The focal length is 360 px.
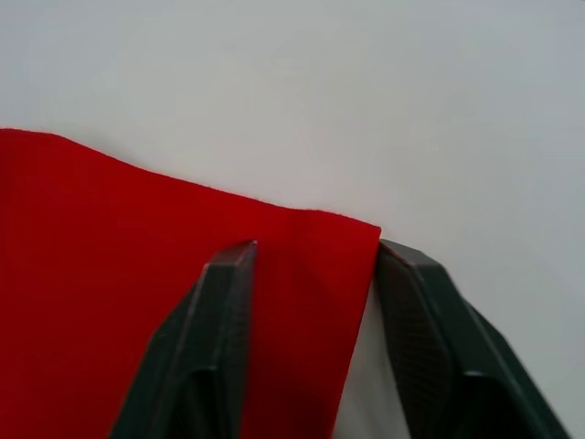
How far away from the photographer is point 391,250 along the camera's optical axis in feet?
0.273

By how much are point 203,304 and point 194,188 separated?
5.2 cm

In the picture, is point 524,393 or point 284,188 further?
point 284,188

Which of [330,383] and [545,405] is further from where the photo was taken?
[330,383]

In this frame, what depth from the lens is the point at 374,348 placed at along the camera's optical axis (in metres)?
0.089

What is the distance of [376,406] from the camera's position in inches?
3.40

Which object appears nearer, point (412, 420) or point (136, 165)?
point (412, 420)

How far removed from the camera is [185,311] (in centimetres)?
6.5

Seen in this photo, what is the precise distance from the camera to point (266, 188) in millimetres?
107

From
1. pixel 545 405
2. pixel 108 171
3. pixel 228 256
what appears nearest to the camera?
pixel 545 405

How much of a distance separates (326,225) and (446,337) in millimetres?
44

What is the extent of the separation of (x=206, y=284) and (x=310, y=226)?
0.037 metres

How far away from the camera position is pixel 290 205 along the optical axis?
103 millimetres

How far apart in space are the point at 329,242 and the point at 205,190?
0.042 m

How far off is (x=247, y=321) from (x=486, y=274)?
2.49 inches

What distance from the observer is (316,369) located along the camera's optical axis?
86 millimetres

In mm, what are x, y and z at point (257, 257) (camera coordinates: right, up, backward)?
(-10, -11, -98)

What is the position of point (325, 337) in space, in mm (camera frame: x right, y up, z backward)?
(8, -29, -88)

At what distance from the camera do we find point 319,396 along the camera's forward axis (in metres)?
0.084

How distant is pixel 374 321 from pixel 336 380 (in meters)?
0.017

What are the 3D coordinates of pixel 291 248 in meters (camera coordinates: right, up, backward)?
(-0.001, -0.008, -0.096)

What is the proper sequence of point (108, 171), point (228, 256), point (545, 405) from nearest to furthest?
point (545, 405) → point (228, 256) → point (108, 171)

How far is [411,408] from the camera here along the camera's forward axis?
0.233 feet
